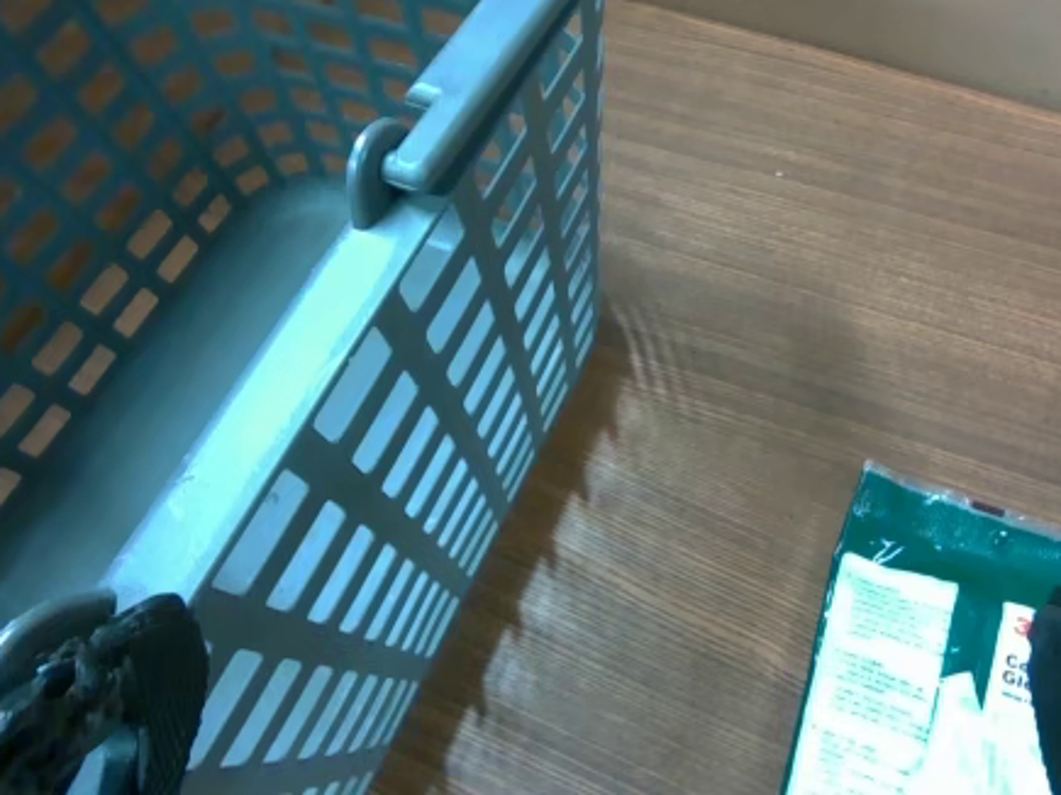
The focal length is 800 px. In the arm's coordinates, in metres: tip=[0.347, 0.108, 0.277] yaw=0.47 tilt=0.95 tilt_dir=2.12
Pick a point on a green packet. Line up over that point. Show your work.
Green packet: pixel (950, 566)
Going straight down, the gripper lands at: (678, 743)
Error right in the image ≈ 0.125 m
Error up in the image ≈ 0.072 m
Image right, in the arm's axes = (cos(yaw), sin(yaw)) = (cos(0.47), sin(0.47)) = (0.892, 0.453)
Image up, in the arm's axes = (-sin(yaw), cos(yaw)) = (-0.453, 0.892)
Move = error right × image right + error up × image up = 0.125 × (0.892, 0.453) + 0.072 × (-0.453, 0.892) = (0.079, 0.121) m
New position = tip + move = (0.347, 0.108) + (0.079, 0.121) = (0.426, 0.229) m
Length of the move = √(0.079² + 0.121²) = 0.145 m
Already lined up (within 0.02 m)? 0.145 ≥ 0.02, so no
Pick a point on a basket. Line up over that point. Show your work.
Basket: pixel (218, 159)
Going straight down, the gripper lands at: (678, 743)
Error right in the image ≈ -0.249 m
Error up in the image ≈ 0.289 m
Image right, in the arm's axes = (cos(yaw), sin(yaw)) = (cos(0.47), sin(0.47)) = (0.892, 0.453)
Image up, in the arm's axes = (-sin(yaw), cos(yaw)) = (-0.453, 0.892)
Move = error right × image right + error up × image up = -0.249 × (0.892, 0.453) + 0.289 × (-0.453, 0.892) = (-0.353, 0.145) m
New position = tip + move = (0.347, 0.108) + (-0.353, 0.145) = (-0.006, 0.253) m
Length of the move = √((-0.353)² + 0.145²) = 0.382 m
Already lined up (within 0.02 m)? 0.382 ≥ 0.02, so no
